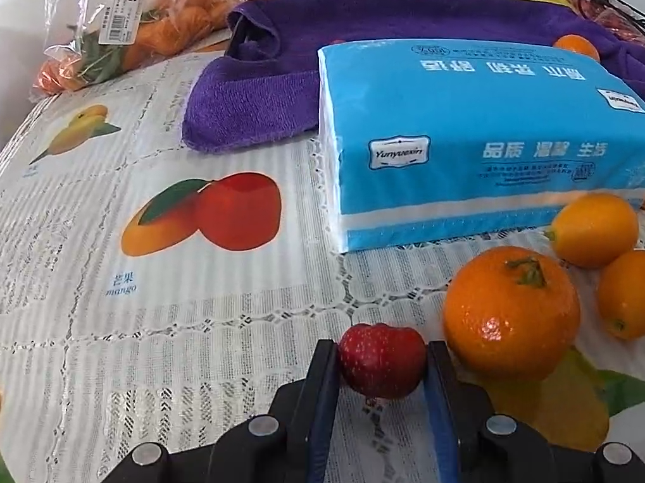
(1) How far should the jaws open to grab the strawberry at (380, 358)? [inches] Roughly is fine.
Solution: 1 inch
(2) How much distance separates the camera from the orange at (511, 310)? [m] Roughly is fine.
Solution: 0.10 meters
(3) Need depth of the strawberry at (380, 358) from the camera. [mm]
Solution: 102 millimeters
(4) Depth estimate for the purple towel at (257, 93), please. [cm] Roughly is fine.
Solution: 18 centimeters
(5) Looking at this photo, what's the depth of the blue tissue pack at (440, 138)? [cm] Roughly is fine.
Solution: 12 centimeters
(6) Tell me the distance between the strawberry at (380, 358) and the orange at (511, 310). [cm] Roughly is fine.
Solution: 4 centimeters
